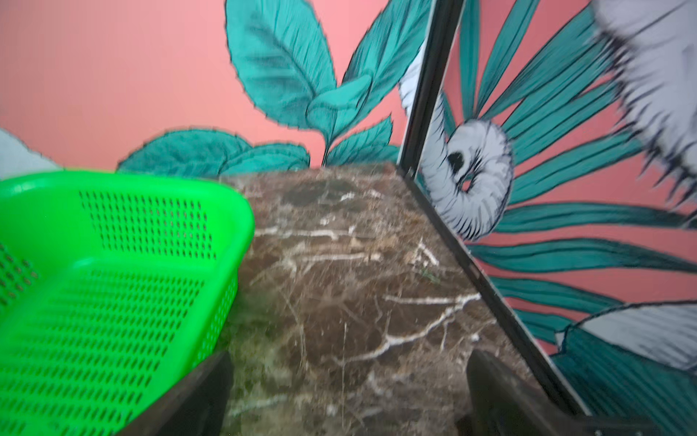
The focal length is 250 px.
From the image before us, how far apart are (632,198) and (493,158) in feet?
0.481

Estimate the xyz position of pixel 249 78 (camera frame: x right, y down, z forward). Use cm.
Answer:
(-15.5, -20.1, 38.5)

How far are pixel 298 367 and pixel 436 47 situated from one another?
1.518 feet

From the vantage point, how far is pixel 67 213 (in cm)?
26.1

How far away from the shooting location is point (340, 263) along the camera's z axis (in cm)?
31.2

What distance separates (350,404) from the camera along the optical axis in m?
0.209

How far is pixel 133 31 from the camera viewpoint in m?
0.321

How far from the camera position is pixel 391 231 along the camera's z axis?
1.174 feet

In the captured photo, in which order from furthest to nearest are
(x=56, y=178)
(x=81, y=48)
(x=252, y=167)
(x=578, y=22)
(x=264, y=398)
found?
(x=252, y=167)
(x=81, y=48)
(x=56, y=178)
(x=578, y=22)
(x=264, y=398)

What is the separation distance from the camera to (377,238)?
0.347m

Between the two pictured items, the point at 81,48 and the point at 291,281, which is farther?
the point at 81,48

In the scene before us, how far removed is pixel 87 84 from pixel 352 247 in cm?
42.2

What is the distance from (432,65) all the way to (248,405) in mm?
494

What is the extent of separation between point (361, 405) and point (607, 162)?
28.8 cm

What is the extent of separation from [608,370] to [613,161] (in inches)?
7.01

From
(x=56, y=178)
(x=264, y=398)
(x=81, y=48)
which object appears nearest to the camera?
(x=264, y=398)

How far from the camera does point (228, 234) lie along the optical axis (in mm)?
244

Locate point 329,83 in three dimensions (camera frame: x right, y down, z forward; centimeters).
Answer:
(-3.3, -20.9, 41.8)

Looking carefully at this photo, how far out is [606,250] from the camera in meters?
0.221

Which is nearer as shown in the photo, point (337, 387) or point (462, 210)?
point (337, 387)

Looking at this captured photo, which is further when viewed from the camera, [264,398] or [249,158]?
[249,158]

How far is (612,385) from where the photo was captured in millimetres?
226

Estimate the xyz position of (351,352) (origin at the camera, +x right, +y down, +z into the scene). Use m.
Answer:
(0.003, 0.123, 0.239)
